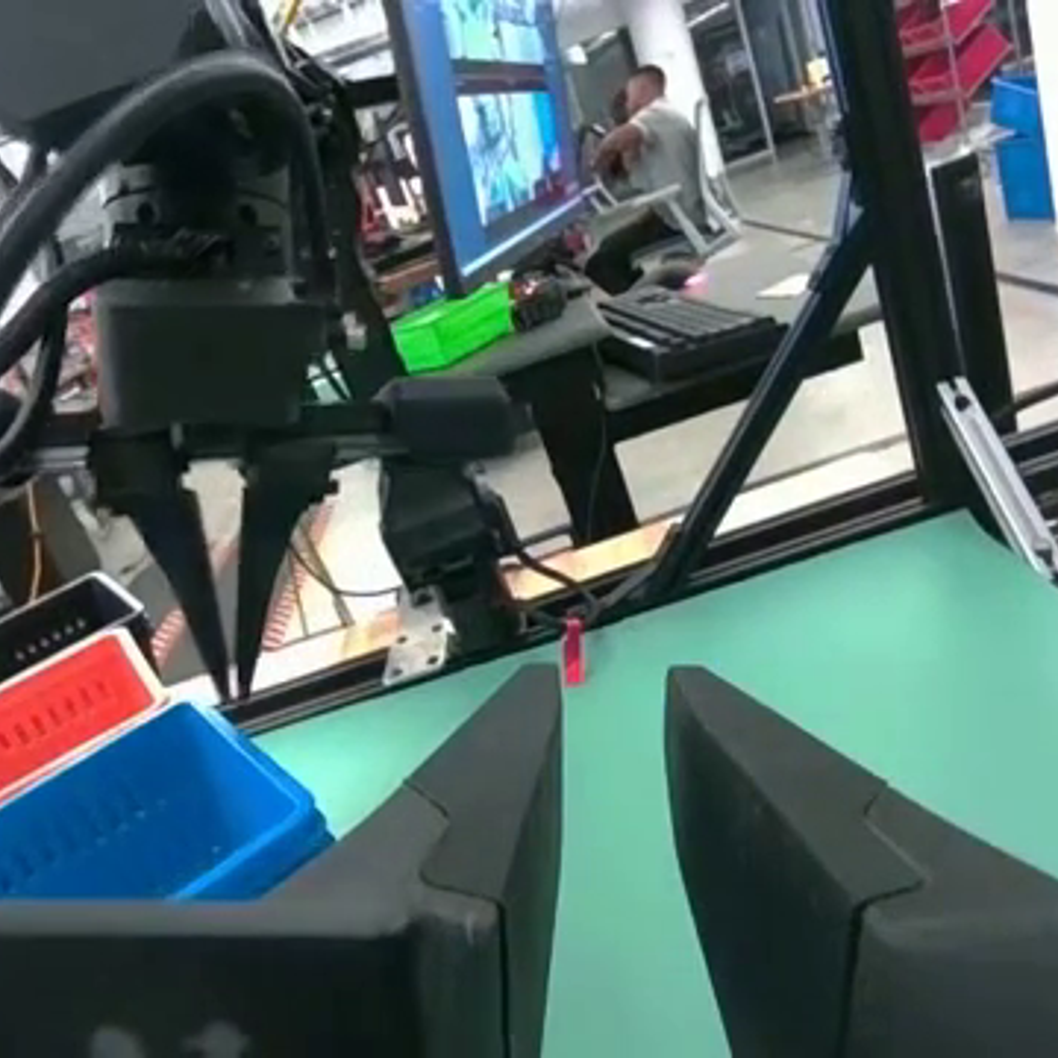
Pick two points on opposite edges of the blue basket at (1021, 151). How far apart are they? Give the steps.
True span ~ 40.1 cm
Edges: (1019, 138), (1030, 219)
Apparent span = sqrt((1030 - 1019)**2 + (219 - 138)**2) = 82 px
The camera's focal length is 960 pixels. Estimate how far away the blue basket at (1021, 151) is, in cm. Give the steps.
Depth = focal length * true span / apparent span = 960 * 40.1 / 82 = 469.5 cm
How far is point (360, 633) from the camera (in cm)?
82.4
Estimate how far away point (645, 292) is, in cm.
137.3
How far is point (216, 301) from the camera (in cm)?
26.0
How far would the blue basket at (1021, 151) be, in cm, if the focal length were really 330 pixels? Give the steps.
Depth = focal length * true span / apparent span = 330 * 40.1 / 82 = 161.4 cm
